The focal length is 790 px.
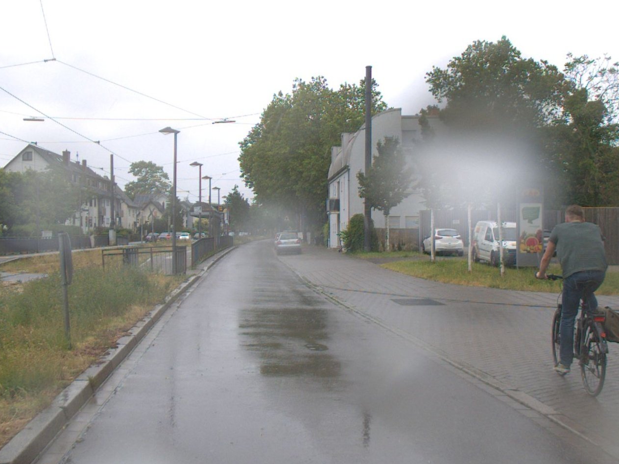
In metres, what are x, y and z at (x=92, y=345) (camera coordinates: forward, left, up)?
(9.47, 2.63, -1.32)

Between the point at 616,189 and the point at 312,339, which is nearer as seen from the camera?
the point at 312,339

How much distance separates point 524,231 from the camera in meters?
30.7

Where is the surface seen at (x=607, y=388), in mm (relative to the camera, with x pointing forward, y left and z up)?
(7292, -2664, -1336)

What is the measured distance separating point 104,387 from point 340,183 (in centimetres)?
5638

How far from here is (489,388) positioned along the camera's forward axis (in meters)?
7.75

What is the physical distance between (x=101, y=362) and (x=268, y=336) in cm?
337

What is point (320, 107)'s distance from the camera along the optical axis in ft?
261

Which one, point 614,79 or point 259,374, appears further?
point 614,79

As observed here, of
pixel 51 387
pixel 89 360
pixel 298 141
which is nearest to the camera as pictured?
pixel 51 387

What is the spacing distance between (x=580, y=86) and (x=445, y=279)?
3309 cm

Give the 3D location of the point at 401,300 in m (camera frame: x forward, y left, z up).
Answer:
(17.64, -2.02, -1.44)

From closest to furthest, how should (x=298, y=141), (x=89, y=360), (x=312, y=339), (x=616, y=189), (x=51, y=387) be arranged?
(x=51, y=387)
(x=89, y=360)
(x=312, y=339)
(x=616, y=189)
(x=298, y=141)

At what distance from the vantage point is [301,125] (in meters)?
75.4

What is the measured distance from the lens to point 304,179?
74.4 metres

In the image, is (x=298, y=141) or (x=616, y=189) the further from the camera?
(x=298, y=141)

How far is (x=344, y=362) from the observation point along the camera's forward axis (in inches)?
366

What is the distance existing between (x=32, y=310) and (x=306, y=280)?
15727 mm

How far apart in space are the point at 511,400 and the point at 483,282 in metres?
14.7

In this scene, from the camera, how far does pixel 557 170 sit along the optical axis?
49577mm

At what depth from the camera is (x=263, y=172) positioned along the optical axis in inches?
3101

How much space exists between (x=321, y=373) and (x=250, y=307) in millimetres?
7624

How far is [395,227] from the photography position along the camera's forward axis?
165 ft
